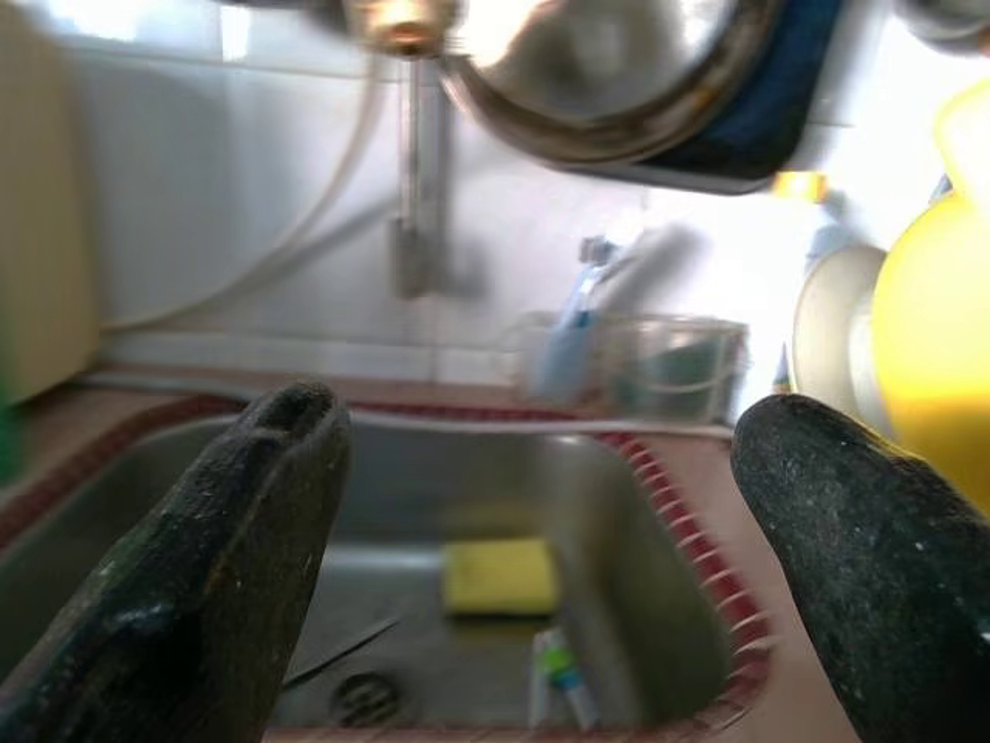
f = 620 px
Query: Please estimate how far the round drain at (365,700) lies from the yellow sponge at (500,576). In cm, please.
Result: Looks like 14.7 centimeters.
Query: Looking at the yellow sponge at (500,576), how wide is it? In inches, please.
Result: Somewhere near 2.6 inches.
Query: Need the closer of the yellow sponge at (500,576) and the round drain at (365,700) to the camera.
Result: The round drain is closer.
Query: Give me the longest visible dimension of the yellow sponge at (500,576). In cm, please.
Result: Maybe 9.6 centimeters.
